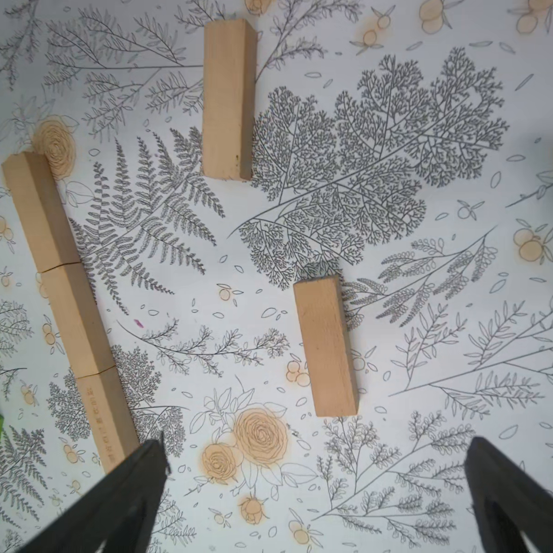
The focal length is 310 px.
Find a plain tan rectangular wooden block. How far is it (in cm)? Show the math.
Position in the image: (317, 294)
Edges: (315, 279), (337, 416)
Apparent span = sqrt((337 - 315)**2 + (416 - 279)**2) = 139 px
True span ~ 7.6 cm
Depth = focal length * true span / apparent span = 310 * 7.6 / 139 = 16.9 cm
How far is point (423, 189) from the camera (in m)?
0.169
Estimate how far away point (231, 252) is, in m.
0.202
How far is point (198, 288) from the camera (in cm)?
21.0
